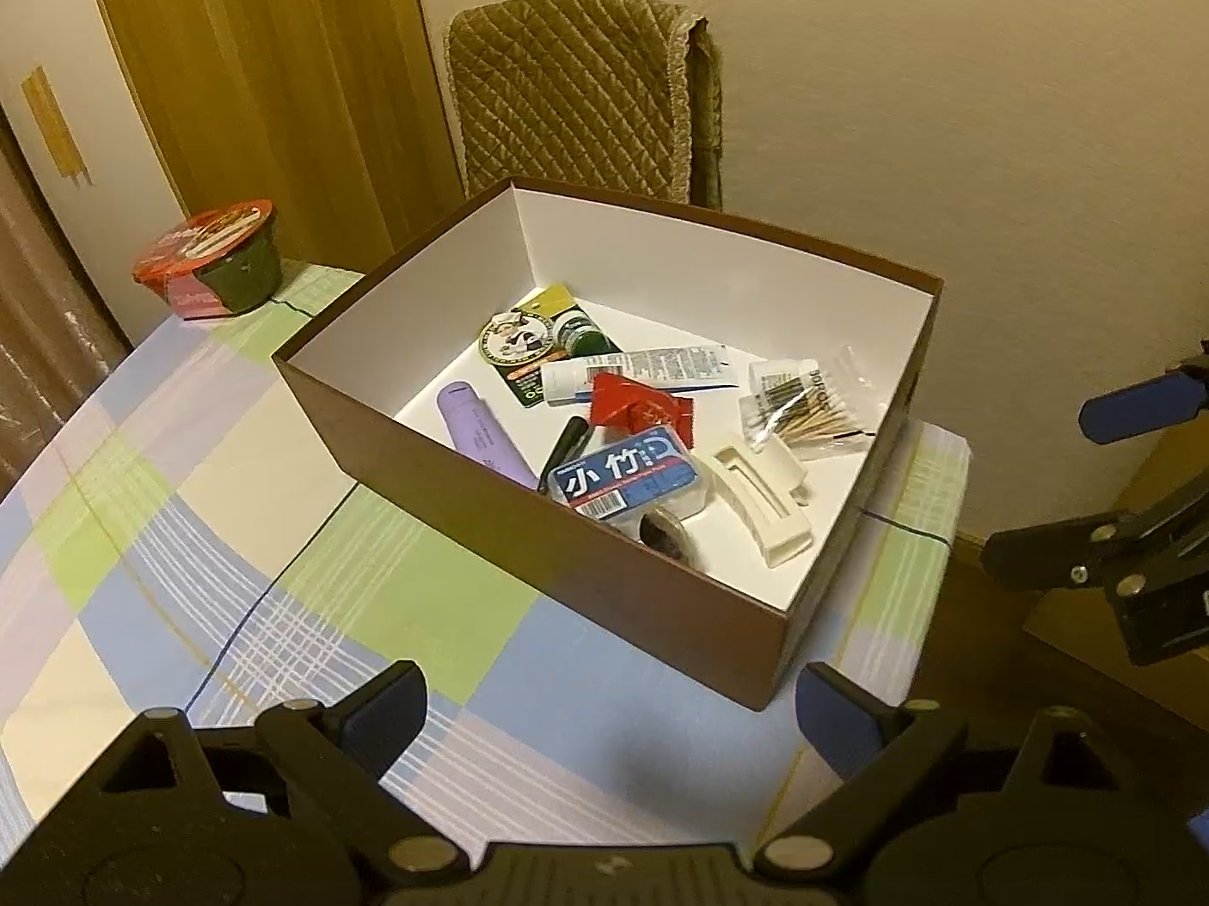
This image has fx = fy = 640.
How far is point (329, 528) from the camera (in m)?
0.423
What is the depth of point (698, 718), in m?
0.323
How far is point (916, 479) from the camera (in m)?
0.393
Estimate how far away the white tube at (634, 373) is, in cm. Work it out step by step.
Real size ≈ 14.0 cm
Endpoints: (542, 383), (731, 364)
Apparent size = √((731 − 542)² + (383 − 364)²) = 190 px
Distance from the camera = focal length × real size ÷ apparent size = 640 × 14.0 ÷ 190 = 47.2 cm
